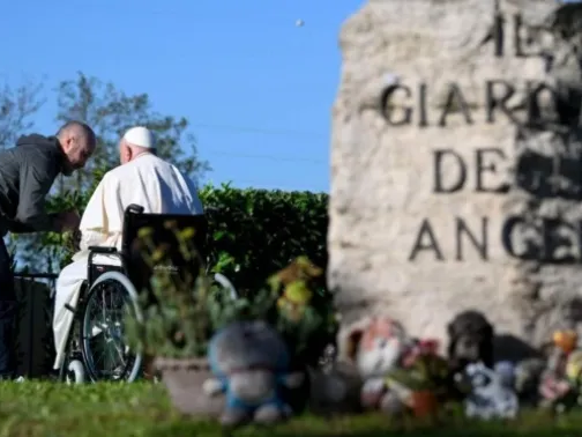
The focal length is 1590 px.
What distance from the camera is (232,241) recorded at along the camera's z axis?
13.9 m

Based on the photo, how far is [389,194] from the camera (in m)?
6.55

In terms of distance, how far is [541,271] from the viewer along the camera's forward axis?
6.50 m

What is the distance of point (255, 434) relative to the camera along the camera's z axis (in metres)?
5.64

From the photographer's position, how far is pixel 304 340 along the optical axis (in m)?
6.30

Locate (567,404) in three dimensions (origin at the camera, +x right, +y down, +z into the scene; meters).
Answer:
(1.06, 0.71, 6.13)

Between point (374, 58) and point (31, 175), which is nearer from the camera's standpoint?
point (374, 58)

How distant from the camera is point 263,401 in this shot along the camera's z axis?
5.82 m

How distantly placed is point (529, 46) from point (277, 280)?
1429mm

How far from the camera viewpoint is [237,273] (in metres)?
13.7

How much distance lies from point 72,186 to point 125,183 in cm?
2640

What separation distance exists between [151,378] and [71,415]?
3341 millimetres

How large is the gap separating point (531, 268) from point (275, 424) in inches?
53.2

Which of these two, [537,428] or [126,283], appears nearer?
[537,428]

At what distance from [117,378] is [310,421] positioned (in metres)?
4.25

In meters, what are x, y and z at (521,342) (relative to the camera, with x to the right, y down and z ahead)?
(0.94, 0.51, 6.49)

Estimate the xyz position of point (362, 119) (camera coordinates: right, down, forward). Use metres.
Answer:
(0.30, -0.41, 6.64)

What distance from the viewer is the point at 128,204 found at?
1033 centimetres

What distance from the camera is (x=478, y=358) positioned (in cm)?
617

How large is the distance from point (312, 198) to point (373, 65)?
835 cm

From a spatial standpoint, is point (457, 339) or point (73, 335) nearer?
point (457, 339)
